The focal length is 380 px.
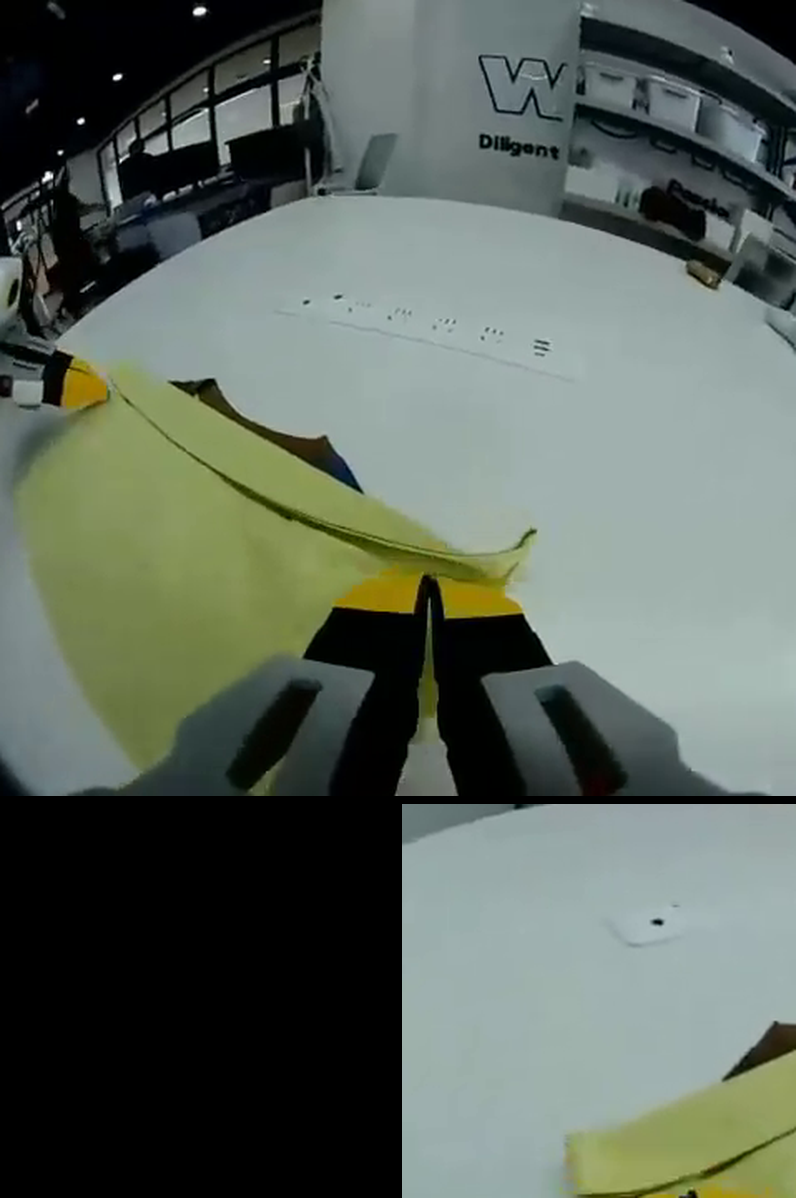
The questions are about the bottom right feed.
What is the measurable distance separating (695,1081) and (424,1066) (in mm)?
148

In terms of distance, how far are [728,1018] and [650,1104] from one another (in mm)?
71

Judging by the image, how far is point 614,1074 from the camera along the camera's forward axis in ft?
0.60

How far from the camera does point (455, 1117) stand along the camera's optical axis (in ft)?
0.56

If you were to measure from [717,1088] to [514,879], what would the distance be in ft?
1.08

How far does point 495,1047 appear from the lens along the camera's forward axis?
205 mm

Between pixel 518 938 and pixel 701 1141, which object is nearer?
pixel 701 1141

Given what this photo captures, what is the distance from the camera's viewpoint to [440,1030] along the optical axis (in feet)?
0.73

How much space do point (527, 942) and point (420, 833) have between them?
224.3cm

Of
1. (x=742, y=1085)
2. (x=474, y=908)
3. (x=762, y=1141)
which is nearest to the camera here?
(x=762, y=1141)

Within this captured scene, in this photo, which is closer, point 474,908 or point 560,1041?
point 560,1041

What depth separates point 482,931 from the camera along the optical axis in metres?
0.31

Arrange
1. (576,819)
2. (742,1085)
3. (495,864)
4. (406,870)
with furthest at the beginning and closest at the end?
1. (576,819)
2. (406,870)
3. (495,864)
4. (742,1085)

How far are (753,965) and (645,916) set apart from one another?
0.326 ft

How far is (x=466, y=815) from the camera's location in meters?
2.06

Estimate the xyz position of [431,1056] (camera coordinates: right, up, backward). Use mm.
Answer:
(-98, -30, -206)

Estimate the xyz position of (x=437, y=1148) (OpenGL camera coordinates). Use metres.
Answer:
(-0.079, -0.066, -0.159)

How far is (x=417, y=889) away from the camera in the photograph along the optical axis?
424 millimetres

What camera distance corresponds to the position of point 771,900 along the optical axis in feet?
1.01

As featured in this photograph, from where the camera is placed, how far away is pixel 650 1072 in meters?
0.18

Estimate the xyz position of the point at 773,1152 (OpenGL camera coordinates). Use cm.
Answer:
(6.3, -5.6, -12.3)

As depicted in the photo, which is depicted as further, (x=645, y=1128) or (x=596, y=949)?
(x=596, y=949)

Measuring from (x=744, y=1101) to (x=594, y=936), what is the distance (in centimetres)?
17.4
